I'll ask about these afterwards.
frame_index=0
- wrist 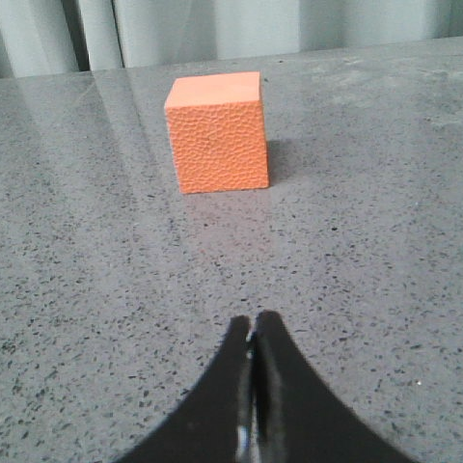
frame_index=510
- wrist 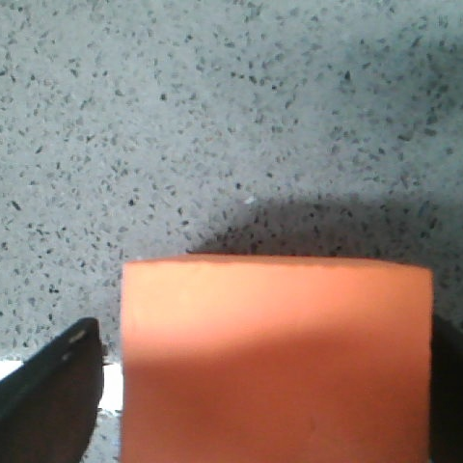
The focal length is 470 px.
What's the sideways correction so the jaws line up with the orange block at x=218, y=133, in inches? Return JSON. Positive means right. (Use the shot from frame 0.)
{"right_in": -1.0}

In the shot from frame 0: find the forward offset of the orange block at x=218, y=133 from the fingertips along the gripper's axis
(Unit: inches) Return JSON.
{"estimate_in": 7.7}

